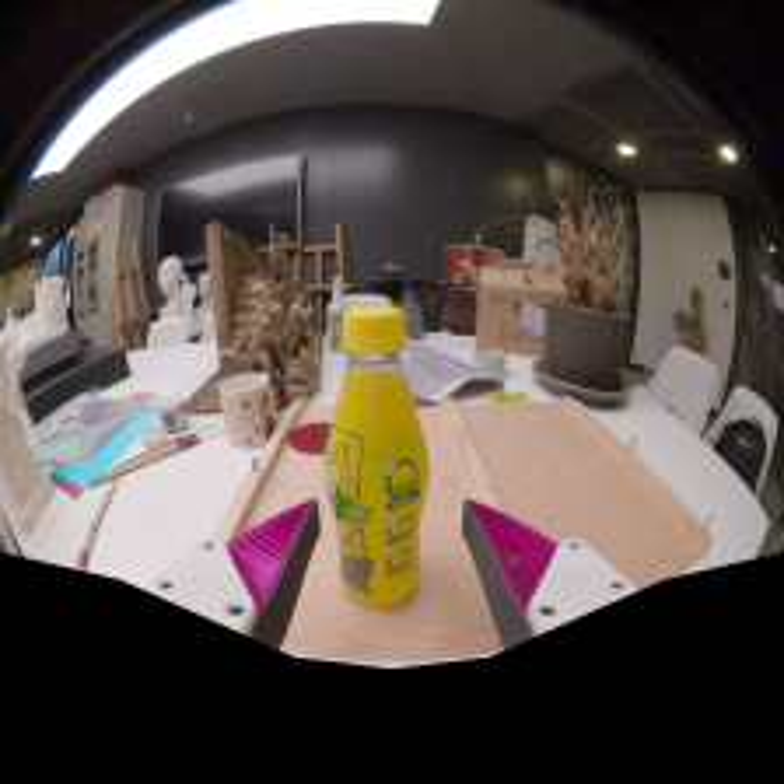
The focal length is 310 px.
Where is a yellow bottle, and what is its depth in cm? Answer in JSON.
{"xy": [376, 470], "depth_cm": 15.3}
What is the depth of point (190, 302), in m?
2.085
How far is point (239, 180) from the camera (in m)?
1.926
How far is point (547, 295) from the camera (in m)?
0.832
